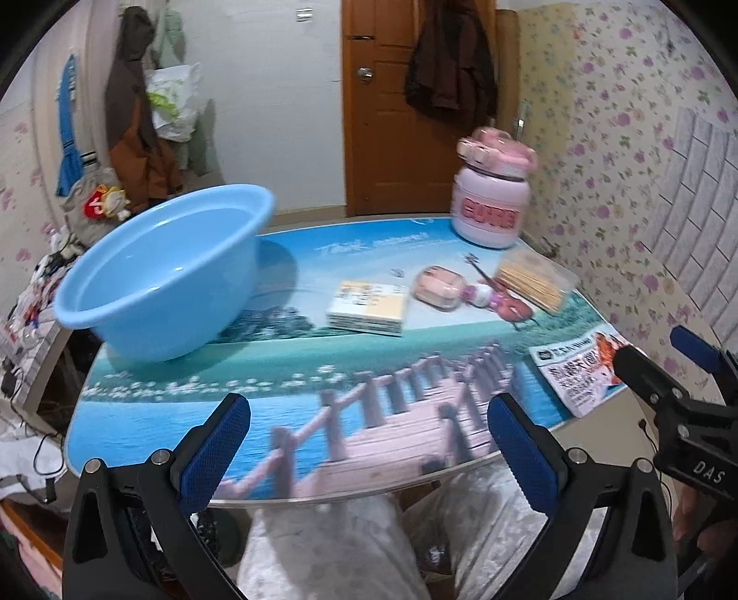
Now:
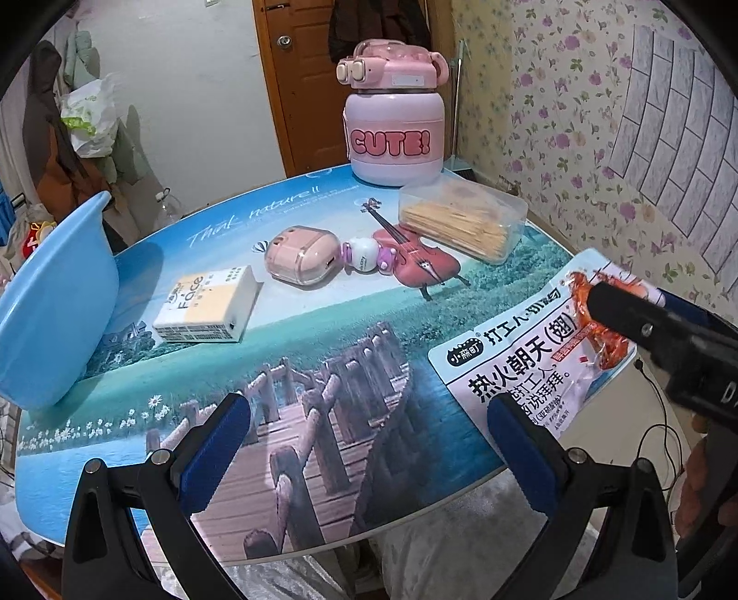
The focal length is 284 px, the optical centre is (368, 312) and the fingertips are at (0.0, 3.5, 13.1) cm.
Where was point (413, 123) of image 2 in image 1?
[509, 204]
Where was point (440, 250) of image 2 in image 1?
[521, 300]
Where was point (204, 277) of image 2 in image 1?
[372, 286]
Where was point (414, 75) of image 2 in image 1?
[516, 167]
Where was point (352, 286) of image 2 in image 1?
[471, 314]
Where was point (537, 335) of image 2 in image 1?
[578, 358]
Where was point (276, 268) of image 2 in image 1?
[426, 293]
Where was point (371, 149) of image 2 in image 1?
[477, 216]
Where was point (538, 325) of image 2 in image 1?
[579, 354]
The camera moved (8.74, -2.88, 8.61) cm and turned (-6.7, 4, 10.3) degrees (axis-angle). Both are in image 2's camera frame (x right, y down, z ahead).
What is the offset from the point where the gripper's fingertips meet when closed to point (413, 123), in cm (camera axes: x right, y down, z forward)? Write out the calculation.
Match in image 1: (509, 204)
Lens distortion: too large to triangulate
Estimated depth ≈ 21.9 cm
Right of the camera ≈ 4.2 cm
Down from the camera ≈ -17.5 cm
From the fingertips = (right, down, depth) − fingertips = (4.2, -17.5, 21.9) − (0.0, 3.5, 13.1) = (4.2, -21.0, 8.8) cm
Between the fingers? no
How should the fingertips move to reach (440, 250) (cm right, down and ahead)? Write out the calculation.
Match in image 1: (521, 300)
Lens distortion: too large to triangulate
Estimated depth ≈ 19.9 cm
Right of the camera ≈ 5.3 cm
Down from the camera ≈ -4.6 cm
From the fingertips = (right, down, depth) − fingertips = (5.3, -4.6, 19.9) − (0.0, 3.5, 13.1) = (5.3, -8.1, 6.8) cm
Between the fingers? no
